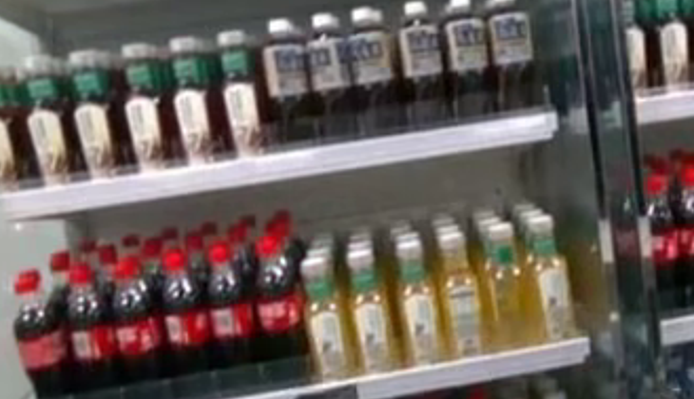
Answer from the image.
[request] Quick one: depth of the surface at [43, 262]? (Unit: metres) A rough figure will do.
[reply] Around 1.3 m.
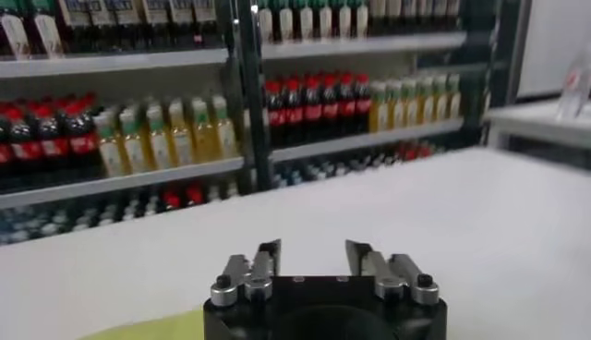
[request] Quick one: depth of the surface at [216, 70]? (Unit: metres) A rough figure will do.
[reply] Around 1.2 m.
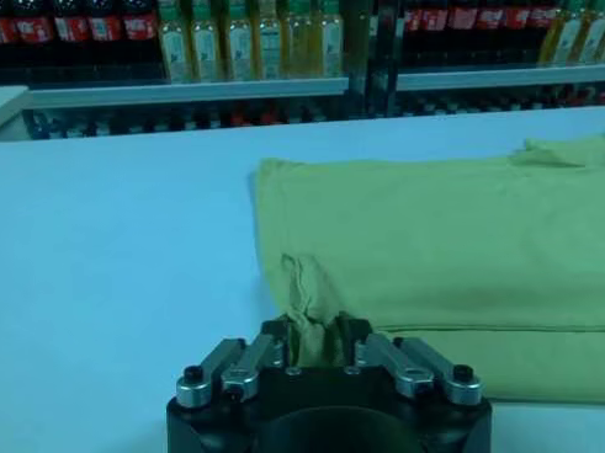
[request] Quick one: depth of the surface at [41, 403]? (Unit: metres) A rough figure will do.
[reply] Around 0.2 m.
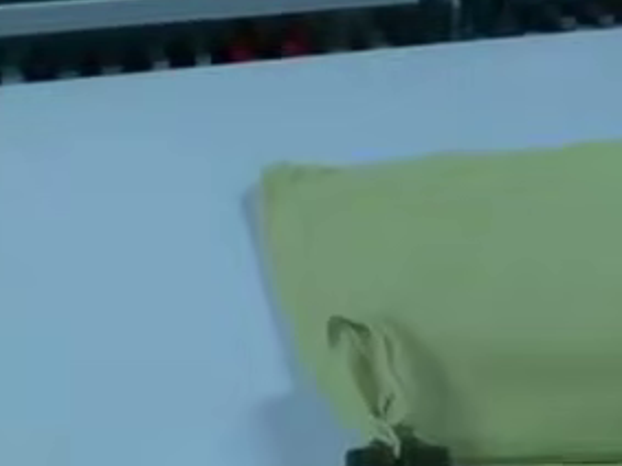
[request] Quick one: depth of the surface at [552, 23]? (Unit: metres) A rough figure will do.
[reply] Around 1.3 m.
